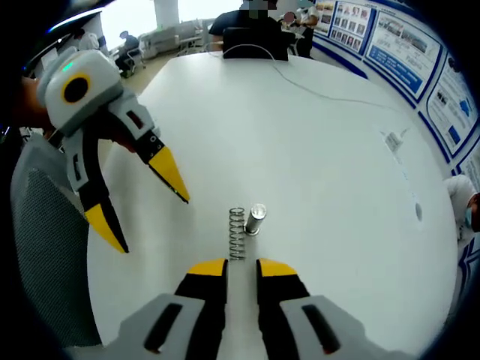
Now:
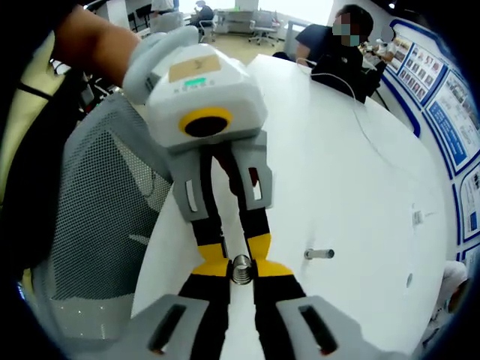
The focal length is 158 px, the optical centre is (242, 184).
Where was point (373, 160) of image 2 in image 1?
[311, 101]
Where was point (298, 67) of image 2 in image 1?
[209, 54]
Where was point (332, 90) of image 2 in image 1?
[249, 60]
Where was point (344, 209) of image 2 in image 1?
[287, 158]
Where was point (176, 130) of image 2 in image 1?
moved
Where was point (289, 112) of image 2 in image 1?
[198, 92]
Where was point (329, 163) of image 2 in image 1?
[251, 119]
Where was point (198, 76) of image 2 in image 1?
moved
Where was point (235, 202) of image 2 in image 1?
[146, 197]
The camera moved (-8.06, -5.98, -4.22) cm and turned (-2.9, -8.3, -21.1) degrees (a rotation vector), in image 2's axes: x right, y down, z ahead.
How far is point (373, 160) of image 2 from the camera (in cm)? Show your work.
In image 1: (311, 101)
Lens distortion: too large to triangulate
Depth ~ 29.1 cm
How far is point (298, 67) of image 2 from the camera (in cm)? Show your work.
In image 1: (209, 54)
Lens distortion: too large to triangulate
Depth ~ 45.0 cm
